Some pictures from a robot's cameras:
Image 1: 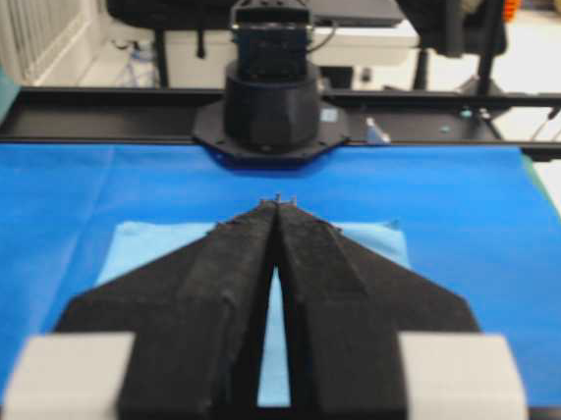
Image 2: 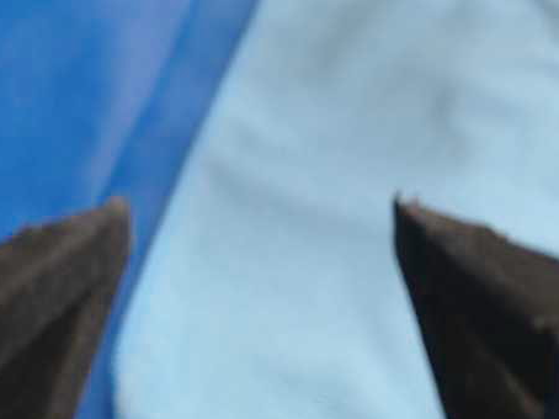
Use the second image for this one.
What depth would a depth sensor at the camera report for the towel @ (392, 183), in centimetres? Roughly 35.9 centimetres
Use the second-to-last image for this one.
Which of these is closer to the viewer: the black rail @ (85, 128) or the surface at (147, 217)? The surface at (147, 217)
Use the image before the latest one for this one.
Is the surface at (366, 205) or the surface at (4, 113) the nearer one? The surface at (366, 205)
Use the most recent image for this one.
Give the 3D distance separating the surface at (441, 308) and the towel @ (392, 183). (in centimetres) Roughly 22.0 centimetres
